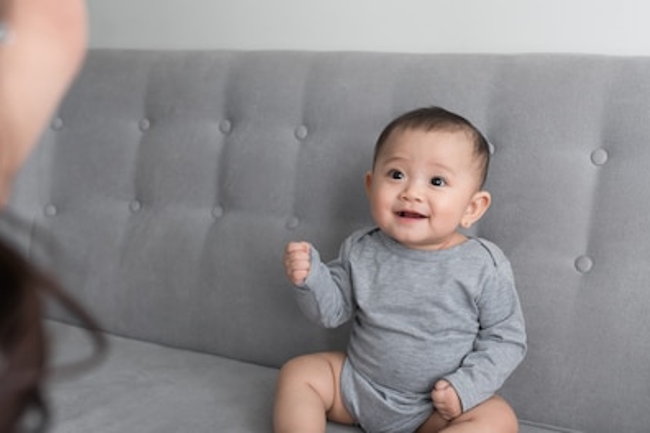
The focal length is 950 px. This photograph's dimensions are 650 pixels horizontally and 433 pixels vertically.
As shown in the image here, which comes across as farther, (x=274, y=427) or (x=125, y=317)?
(x=125, y=317)

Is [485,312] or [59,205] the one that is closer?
[485,312]

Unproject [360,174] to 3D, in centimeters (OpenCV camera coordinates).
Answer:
(7, -8, 182)

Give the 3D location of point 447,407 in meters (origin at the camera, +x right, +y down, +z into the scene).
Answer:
(0.20, 0.31, 1.53)

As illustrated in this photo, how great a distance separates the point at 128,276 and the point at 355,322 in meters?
0.60

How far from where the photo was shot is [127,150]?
2.14m

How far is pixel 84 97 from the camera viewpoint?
221 centimetres

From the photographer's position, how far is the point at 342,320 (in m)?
1.71

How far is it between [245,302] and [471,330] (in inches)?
19.8

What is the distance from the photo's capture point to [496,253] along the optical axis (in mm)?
1634

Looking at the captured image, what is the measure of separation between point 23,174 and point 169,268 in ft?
1.58

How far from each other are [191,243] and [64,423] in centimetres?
52

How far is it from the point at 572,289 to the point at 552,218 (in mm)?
126

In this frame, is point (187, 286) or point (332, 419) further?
point (187, 286)

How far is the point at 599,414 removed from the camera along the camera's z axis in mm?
1554

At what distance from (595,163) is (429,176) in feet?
0.94

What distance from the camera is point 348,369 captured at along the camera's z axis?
168 centimetres

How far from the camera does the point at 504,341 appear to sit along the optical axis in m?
1.57

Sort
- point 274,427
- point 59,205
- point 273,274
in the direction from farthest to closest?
1. point 59,205
2. point 273,274
3. point 274,427

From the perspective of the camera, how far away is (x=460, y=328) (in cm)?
162

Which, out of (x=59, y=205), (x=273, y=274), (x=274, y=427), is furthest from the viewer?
(x=59, y=205)

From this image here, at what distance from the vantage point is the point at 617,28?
1762mm

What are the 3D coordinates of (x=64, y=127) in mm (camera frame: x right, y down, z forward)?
(-606, -209, 2244)
